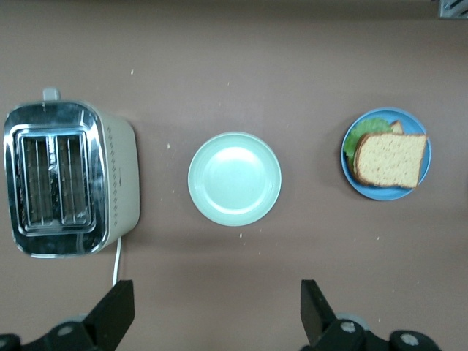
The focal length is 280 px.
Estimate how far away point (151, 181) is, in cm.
62.3
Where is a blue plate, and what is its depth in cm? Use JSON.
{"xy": [422, 176], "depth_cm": 61.4}
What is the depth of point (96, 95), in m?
0.61
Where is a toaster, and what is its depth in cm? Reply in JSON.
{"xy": [69, 179], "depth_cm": 46.1}
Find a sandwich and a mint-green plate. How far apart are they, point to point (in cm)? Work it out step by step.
Sandwich: pixel (390, 159), depth ≈ 56.8 cm
Mint-green plate: pixel (234, 178), depth ≈ 62.0 cm
Offset in the image plane ≈ 31.9 cm
Depth offset = 62.0 - 56.8 = 5.2 cm
Distance = √(offset in the image plane² + depth offset²) = √(31.9² + 5.2²) = 32.3 cm
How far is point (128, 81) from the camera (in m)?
0.61
